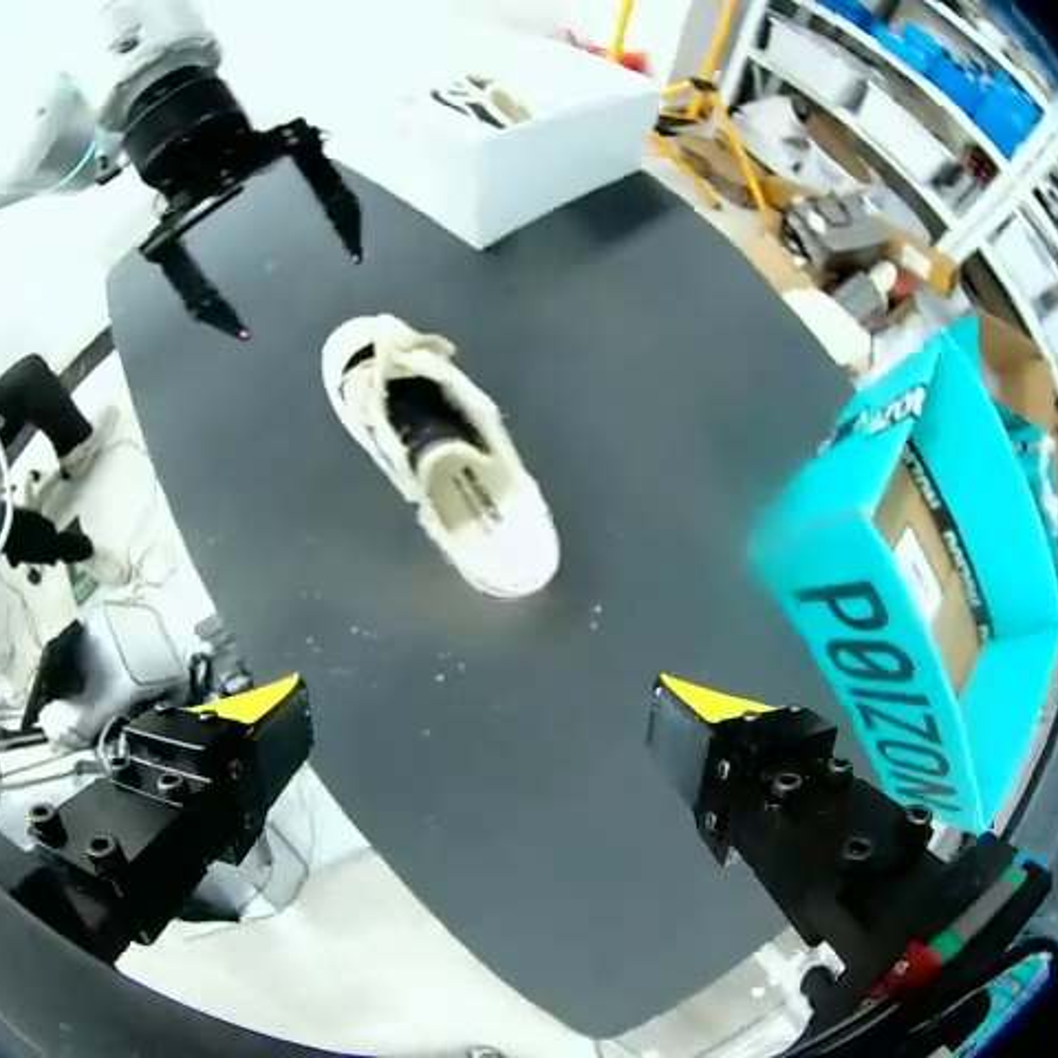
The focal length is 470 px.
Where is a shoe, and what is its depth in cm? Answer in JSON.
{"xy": [439, 455], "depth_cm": 29.3}
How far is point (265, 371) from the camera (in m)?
0.394
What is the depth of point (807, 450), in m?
0.385
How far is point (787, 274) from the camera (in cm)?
121.2
